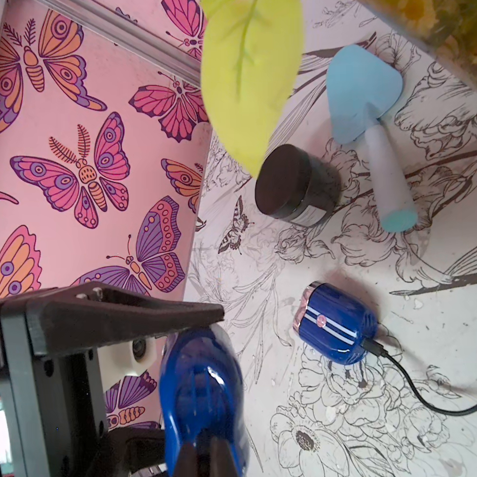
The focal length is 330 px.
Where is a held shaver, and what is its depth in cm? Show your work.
Position in the image: (204, 392)
Edges: (161, 407), (243, 401)
Apparent size = sqrt((243 - 161)**2 + (407 - 401)**2) = 82 px
Real size ~ 2.8 cm
Depth = focal length * real size / apparent size = 330 * 2.8 / 82 = 11.3 cm
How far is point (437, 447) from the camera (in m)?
0.23
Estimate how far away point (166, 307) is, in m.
0.16
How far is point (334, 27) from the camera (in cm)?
39.0
